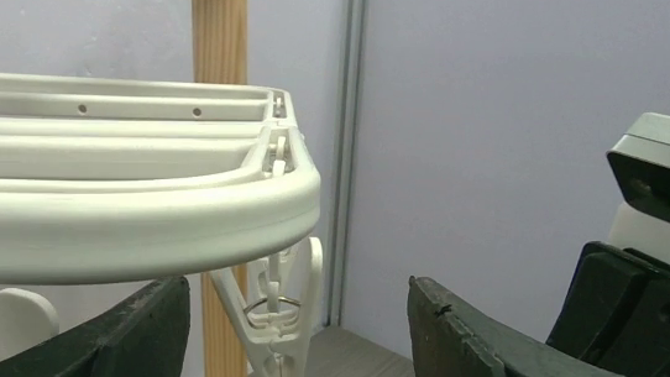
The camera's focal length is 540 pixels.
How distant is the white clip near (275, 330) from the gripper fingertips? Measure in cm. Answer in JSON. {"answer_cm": 1.4}
